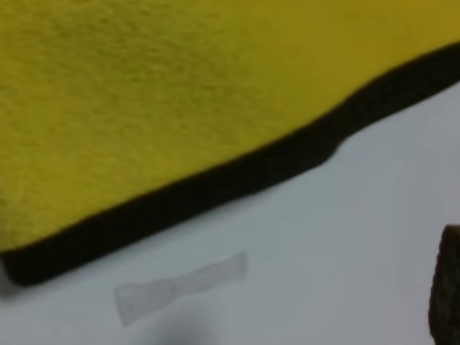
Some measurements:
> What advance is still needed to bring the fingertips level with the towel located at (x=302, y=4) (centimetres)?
5.5
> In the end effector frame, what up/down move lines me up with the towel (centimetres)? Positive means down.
-3.5
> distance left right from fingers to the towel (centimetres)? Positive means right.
3.5
